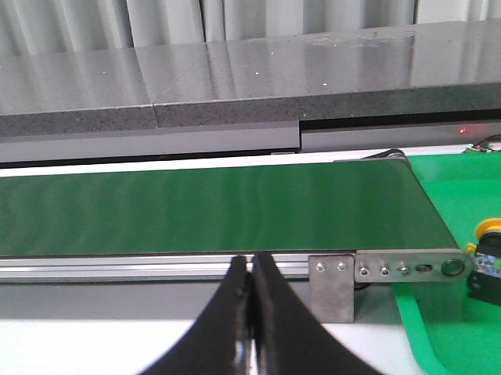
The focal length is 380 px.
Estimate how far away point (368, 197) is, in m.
0.35
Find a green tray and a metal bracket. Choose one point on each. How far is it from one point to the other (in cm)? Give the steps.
Green tray: at (452, 328), depth ≈ 30.1 cm
Metal bracket: at (331, 271), depth ≈ 29.4 cm
Offset in the image plane ≈ 10.5 cm
Depth offset = 30.1 - 29.4 = 0.7 cm
Distance = √(offset in the image plane² + depth offset²) = √(10.5² + 0.7²) = 10.5 cm
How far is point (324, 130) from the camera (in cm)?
61.6
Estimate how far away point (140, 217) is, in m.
0.36
